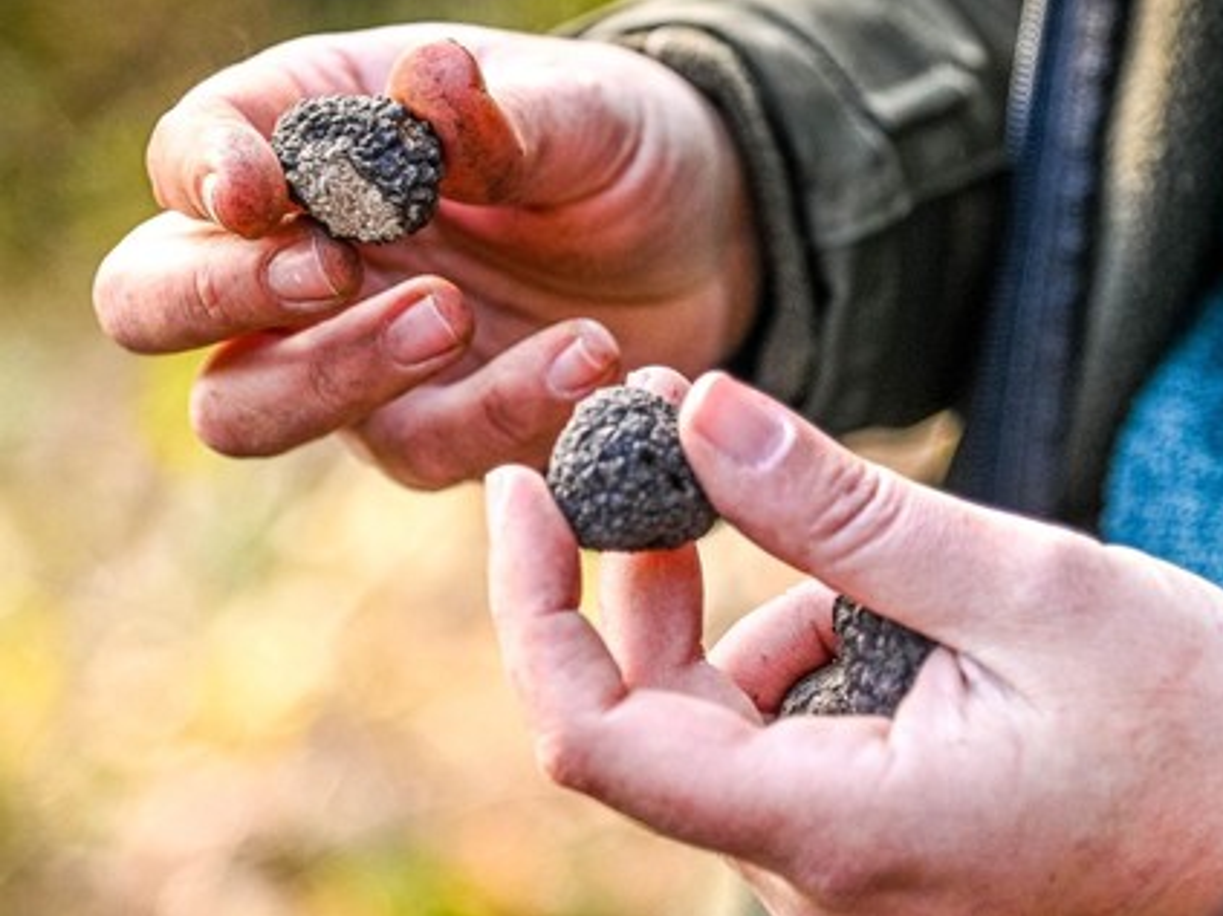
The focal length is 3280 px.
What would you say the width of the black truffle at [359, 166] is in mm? Somewhere near 29 mm.
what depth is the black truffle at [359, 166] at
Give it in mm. It's about 527 mm away.
